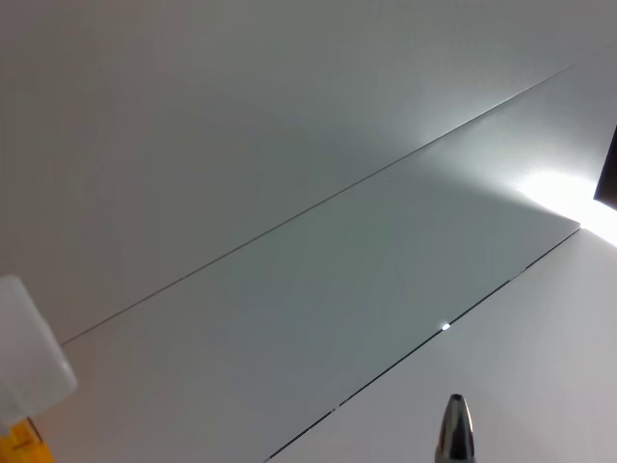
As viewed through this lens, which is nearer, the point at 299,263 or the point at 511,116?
the point at 299,263

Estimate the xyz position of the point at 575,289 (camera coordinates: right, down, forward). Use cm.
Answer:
(47.3, 9.7, 102.7)

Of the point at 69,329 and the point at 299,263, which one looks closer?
the point at 69,329

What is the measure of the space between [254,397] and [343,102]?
395mm

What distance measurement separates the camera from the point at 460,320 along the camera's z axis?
1.00m

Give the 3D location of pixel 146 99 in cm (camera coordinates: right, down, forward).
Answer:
(-11.5, -9.9, 43.7)

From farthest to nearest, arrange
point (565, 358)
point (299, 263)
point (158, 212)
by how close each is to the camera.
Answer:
1. point (565, 358)
2. point (299, 263)
3. point (158, 212)

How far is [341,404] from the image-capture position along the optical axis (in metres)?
0.90

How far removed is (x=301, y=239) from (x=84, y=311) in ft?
0.77

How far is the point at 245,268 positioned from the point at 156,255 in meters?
0.11

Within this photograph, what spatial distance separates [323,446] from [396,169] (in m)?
0.43

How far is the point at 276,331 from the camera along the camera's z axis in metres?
0.70

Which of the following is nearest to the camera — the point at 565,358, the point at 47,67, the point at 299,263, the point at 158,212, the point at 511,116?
the point at 47,67

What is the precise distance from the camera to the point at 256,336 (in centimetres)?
68.3

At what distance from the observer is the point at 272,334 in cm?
69.9

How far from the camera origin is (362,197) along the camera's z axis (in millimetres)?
666

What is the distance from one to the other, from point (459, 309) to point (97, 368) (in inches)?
24.54

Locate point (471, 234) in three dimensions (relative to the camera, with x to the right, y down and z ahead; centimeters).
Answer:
(25.4, 0.1, 88.1)

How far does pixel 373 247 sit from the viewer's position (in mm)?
735

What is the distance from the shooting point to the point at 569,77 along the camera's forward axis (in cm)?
81.3

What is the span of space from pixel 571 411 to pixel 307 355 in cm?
41.3

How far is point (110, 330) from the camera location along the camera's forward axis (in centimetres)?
54.0
